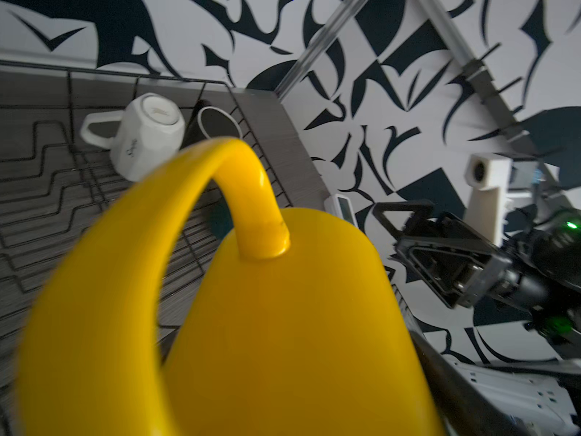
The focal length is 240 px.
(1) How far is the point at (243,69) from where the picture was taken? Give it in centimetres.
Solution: Its depth is about 66.9cm.
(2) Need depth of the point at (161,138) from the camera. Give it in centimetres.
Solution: Its depth is about 32.1cm.
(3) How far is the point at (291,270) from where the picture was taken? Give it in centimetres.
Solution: I'd say 7.2cm.
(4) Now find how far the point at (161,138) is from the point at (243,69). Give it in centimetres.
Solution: Just about 45.6cm.
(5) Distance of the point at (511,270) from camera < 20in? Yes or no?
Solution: Yes.
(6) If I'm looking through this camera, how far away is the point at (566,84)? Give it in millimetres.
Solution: Depth: 476mm.
